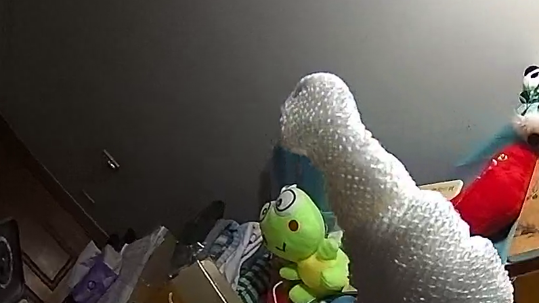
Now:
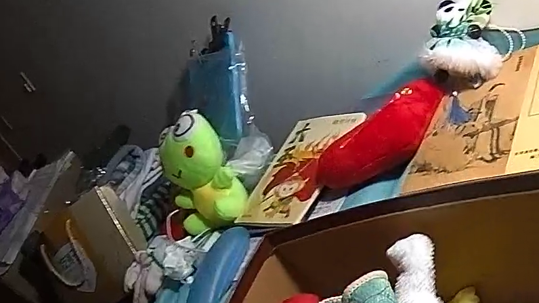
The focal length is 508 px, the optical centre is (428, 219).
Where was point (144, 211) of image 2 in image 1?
[244, 283]
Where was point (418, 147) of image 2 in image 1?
[520, 210]
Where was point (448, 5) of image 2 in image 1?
[533, 71]
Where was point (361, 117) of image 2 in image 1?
[459, 184]
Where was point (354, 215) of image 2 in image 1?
hidden
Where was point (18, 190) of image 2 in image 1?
[111, 263]
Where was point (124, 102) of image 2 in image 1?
[215, 177]
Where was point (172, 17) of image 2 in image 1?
[261, 96]
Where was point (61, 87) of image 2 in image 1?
[148, 164]
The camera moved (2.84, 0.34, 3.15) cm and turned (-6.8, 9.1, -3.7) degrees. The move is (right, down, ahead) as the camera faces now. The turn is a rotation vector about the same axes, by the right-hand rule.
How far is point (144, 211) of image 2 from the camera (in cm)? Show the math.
In image 1: (244, 283)
Lens distortion: too large to triangulate
Depth by eye ≈ 88.0 cm
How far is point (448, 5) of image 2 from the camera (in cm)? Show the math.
In image 1: (533, 71)
Lens distortion: too large to triangulate
Depth by eye ≈ 61.4 cm
